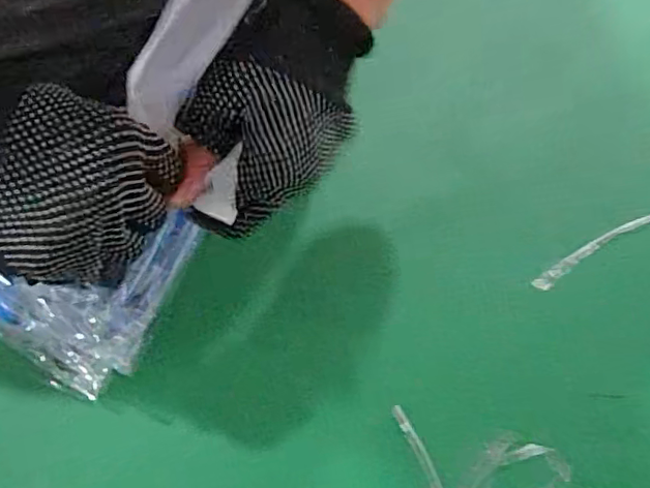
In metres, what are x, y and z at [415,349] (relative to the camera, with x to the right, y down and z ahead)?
(0.074, 0.089, 0.500)

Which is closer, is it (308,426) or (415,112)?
(308,426)

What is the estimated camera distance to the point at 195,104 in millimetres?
280

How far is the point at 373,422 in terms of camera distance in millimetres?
468

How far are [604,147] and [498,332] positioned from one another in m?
0.22

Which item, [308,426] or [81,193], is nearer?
[81,193]

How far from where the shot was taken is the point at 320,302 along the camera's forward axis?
0.49m

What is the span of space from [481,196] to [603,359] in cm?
18.9

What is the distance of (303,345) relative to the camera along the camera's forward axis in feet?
1.60

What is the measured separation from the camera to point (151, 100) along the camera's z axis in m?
0.27

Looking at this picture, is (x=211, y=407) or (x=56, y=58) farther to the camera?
(x=211, y=407)

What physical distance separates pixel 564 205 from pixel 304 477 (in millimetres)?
357

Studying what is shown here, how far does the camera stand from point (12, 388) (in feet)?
1.47

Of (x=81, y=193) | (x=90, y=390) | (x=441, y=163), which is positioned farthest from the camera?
(x=441, y=163)

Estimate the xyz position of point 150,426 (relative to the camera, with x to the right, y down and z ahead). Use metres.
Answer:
(-0.139, 0.146, 0.458)

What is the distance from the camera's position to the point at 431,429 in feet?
1.55

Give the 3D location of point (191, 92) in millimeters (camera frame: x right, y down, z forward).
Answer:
(-62, -69, 277)

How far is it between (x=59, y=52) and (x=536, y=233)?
1.523 feet

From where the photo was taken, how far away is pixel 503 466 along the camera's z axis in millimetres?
471

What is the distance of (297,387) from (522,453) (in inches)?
7.21

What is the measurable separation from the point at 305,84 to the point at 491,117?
0.41 meters

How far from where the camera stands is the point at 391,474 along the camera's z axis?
0.46 m

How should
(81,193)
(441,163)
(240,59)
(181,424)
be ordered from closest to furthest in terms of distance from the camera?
(81,193) → (240,59) → (181,424) → (441,163)
